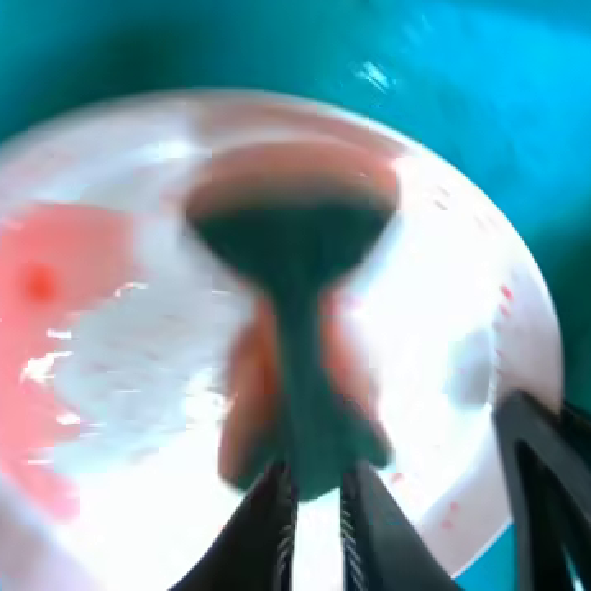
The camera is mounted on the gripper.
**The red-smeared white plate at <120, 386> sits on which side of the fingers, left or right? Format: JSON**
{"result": "left"}

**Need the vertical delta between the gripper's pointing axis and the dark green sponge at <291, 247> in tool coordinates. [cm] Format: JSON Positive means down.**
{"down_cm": -2.1}

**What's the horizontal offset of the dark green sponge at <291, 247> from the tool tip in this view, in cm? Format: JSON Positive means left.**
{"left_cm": 0.7}

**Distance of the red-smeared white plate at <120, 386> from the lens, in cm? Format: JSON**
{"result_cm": 15.7}

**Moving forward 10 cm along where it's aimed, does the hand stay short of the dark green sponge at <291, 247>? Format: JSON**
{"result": false}

